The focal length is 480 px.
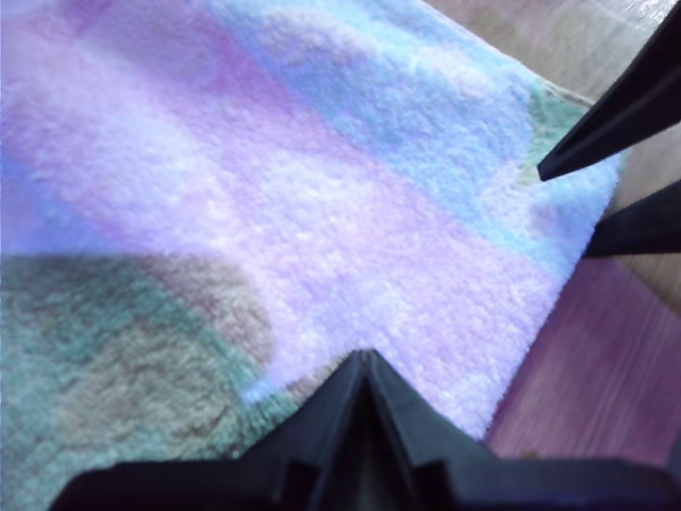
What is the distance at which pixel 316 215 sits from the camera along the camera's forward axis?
144 millimetres

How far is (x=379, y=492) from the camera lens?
10.6cm

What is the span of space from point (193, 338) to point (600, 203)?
0.484 ft

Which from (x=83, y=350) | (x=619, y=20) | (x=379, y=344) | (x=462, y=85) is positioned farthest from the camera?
(x=619, y=20)

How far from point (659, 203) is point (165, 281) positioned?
16.3 centimetres

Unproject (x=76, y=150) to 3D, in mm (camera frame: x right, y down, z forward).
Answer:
(-70, -28, 124)

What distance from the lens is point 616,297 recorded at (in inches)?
6.93

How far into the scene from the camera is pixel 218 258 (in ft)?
0.415

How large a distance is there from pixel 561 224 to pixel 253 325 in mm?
111

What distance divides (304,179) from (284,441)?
0.085m

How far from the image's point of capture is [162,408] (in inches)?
4.37

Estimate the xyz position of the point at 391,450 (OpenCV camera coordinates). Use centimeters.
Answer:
(0.8, 3.6, 9.1)

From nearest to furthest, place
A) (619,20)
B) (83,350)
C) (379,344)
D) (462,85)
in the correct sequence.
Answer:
(83,350) < (379,344) < (462,85) < (619,20)

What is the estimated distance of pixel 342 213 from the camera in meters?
0.147

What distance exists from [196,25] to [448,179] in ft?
0.303

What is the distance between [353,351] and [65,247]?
0.076 meters

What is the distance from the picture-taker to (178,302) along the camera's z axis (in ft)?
0.389

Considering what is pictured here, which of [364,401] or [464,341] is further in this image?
[464,341]

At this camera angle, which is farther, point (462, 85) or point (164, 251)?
point (462, 85)

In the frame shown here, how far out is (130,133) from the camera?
0.132 m

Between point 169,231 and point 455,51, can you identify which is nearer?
point 169,231

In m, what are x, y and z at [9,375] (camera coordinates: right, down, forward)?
(-0.075, 0.025, 0.106)

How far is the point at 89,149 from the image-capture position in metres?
0.125
